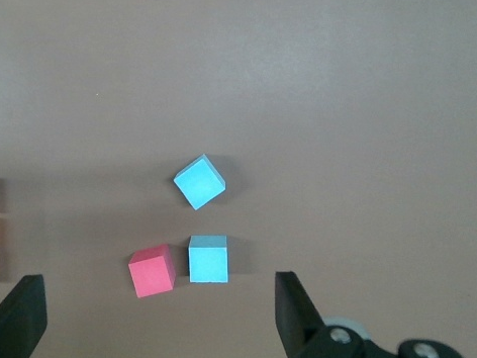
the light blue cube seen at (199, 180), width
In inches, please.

It measures about 2.5 inches.

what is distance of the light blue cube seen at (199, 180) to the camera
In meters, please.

That's 0.615 meters.

